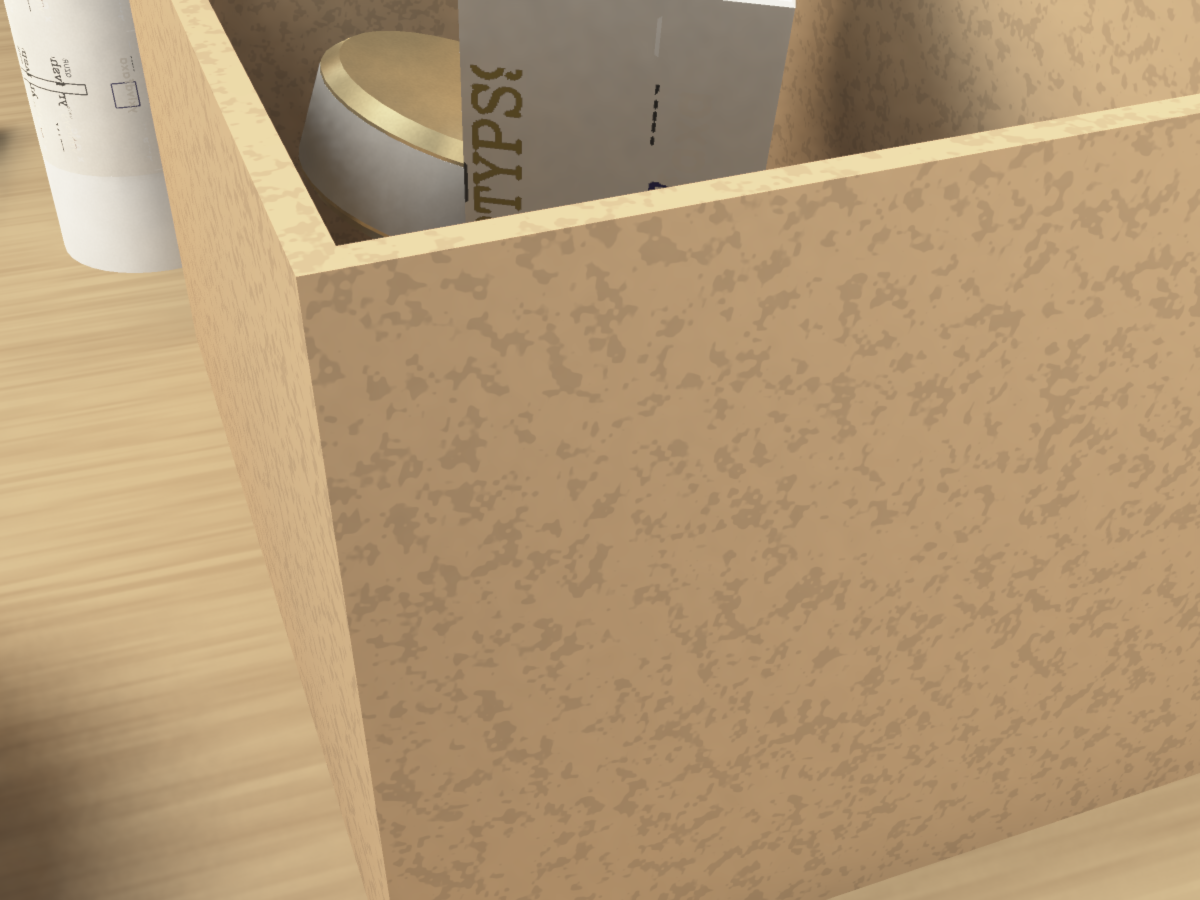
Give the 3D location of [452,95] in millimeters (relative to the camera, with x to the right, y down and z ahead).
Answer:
(-40, -96, 393)

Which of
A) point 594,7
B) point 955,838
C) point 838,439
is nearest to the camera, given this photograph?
point 838,439

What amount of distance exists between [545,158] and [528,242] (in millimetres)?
128

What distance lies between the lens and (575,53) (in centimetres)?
30.2

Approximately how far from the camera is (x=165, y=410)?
482mm

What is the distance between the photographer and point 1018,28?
13.78 inches

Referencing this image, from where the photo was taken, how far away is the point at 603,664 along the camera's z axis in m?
0.252

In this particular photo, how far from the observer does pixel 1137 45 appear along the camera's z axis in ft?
1.025

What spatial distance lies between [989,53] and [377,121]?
0.507 feet

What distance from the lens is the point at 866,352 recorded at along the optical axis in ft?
0.774

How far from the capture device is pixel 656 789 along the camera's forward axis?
0.903ft

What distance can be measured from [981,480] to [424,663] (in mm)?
105

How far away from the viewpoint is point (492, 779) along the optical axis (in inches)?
10.14

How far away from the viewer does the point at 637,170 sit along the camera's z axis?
12.81 inches

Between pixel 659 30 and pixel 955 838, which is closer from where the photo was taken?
pixel 659 30

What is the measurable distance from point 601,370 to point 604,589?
1.68 inches

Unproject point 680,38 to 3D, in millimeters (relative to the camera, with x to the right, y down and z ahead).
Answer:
(16, -84, 296)

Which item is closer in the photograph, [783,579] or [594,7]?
[783,579]

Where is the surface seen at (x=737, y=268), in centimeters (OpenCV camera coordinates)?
(2.1, -2.7, 21.8)

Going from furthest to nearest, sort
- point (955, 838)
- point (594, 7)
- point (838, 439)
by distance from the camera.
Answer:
point (955, 838) > point (594, 7) > point (838, 439)

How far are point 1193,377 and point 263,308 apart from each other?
0.551 ft

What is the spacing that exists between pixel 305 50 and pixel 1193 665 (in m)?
0.326

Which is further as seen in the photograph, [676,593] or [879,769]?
[879,769]
